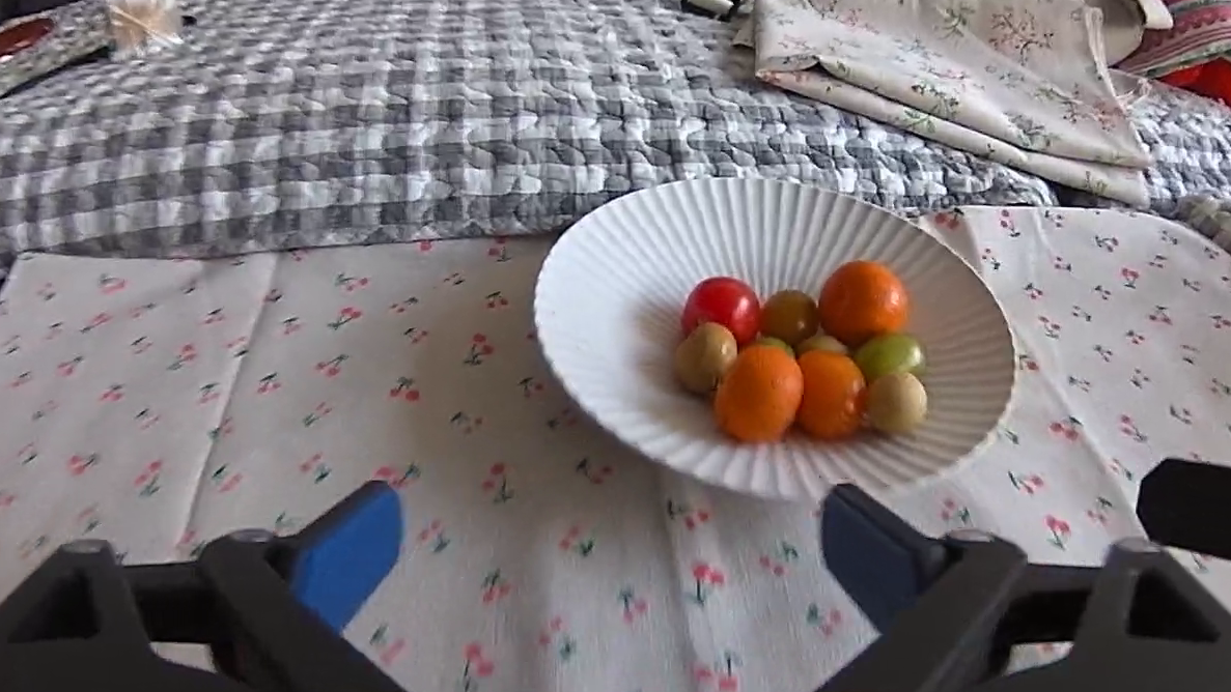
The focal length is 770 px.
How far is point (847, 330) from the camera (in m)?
0.333
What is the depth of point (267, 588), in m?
0.081
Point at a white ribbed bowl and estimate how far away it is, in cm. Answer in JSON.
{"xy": [622, 280], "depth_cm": 36.6}
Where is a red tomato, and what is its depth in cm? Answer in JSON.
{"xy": [721, 306], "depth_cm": 33.7}
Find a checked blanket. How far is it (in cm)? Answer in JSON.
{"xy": [373, 135], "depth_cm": 42.7}
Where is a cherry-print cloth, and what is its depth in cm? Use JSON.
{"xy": [207, 404], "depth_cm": 32.5}
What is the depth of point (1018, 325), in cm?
38.5
